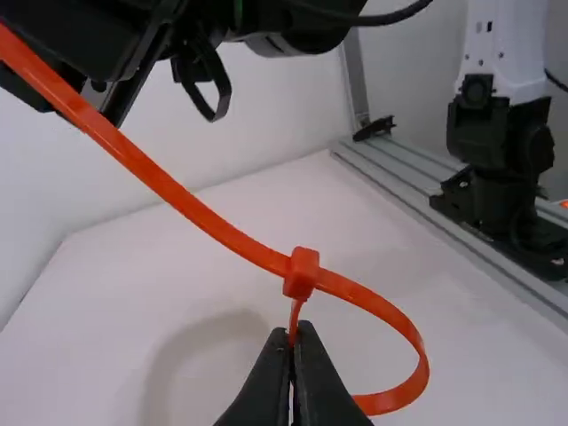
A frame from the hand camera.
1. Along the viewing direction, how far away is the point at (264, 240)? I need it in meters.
0.583 meters
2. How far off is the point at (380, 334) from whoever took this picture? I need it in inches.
14.2 inches
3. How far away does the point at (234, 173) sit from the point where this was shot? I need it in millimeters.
869 millimeters
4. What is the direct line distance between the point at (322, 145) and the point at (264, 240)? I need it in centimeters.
39.4 centimeters
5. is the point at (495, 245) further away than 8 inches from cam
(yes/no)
yes
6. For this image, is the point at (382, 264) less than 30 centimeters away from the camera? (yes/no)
no
